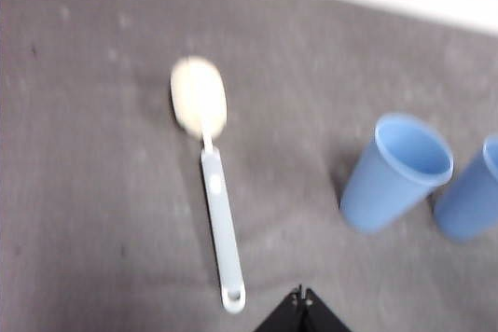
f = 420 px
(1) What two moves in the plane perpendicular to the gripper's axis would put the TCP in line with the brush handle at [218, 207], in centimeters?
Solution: It's 7.6 centimeters to the left and 5.5 centimeters down in the gripper's frame.
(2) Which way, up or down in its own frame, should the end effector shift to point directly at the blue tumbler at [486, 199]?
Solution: Go down.
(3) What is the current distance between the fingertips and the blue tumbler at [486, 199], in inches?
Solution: About 13.9 inches from the blue tumbler at [486, 199].
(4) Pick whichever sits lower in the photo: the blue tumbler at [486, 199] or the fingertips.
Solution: In the photo, the fingertips appear lower than the blue tumbler at [486, 199].
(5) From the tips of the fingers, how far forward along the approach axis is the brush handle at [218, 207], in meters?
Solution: Around 0.250 meters forward.
